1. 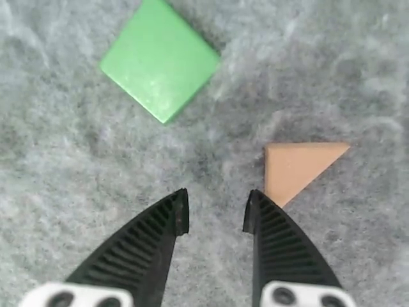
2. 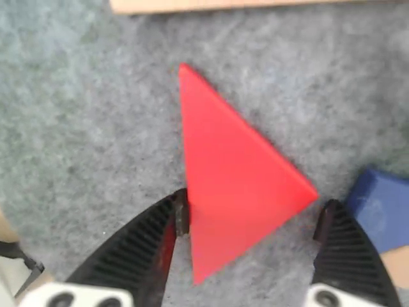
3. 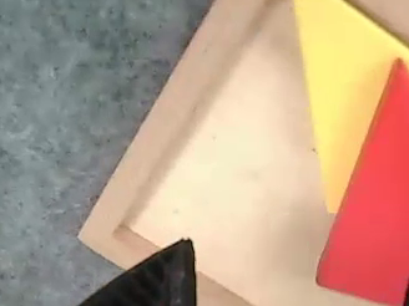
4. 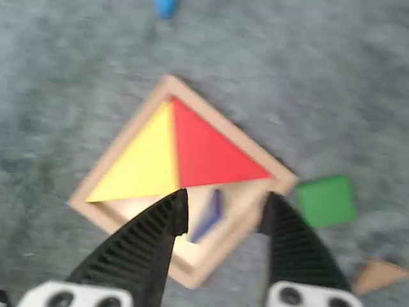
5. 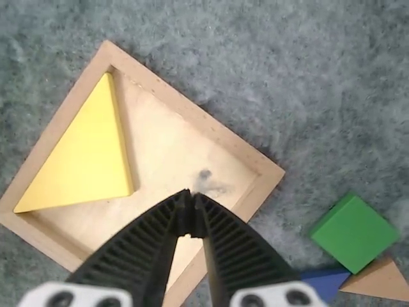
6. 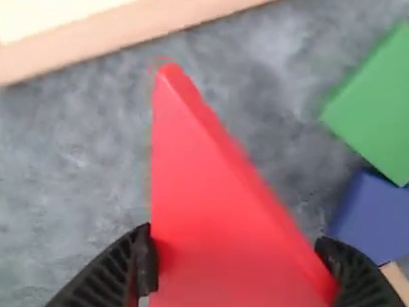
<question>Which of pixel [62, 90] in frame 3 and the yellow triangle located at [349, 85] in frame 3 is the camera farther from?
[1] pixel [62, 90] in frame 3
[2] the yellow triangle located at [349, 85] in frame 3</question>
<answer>1</answer>
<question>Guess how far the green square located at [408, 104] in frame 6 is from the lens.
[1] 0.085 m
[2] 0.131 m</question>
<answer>2</answer>
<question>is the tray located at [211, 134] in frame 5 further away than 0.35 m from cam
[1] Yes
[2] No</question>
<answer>2</answer>
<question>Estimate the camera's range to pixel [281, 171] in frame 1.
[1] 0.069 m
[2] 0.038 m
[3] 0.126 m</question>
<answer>3</answer>
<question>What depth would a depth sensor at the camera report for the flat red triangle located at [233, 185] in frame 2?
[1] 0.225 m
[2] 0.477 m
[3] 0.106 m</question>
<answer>3</answer>
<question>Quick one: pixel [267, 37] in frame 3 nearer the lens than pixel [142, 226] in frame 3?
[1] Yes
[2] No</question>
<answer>1</answer>
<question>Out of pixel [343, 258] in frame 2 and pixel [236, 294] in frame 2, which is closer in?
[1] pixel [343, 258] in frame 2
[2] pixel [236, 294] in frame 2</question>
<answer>1</answer>
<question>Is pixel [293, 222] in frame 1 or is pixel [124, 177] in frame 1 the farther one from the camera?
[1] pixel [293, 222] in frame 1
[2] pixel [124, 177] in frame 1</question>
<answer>2</answer>
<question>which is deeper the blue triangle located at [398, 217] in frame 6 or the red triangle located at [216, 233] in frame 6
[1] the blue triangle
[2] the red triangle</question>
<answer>1</answer>
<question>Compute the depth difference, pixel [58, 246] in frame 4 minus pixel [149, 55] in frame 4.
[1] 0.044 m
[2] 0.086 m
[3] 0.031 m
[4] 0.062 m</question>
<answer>3</answer>
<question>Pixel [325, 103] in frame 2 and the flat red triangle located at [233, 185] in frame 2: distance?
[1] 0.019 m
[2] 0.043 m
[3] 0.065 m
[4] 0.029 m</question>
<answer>2</answer>
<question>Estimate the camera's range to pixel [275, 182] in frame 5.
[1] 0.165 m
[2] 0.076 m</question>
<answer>1</answer>
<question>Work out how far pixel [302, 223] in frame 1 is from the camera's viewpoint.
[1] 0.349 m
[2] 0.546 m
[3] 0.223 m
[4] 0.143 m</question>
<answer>4</answer>
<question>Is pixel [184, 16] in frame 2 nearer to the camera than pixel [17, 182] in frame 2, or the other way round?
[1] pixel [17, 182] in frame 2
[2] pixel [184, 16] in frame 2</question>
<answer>2</answer>
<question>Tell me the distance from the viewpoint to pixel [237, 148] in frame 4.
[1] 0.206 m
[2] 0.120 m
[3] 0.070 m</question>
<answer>1</answer>
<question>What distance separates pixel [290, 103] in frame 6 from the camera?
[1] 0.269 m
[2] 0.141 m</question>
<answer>2</answer>
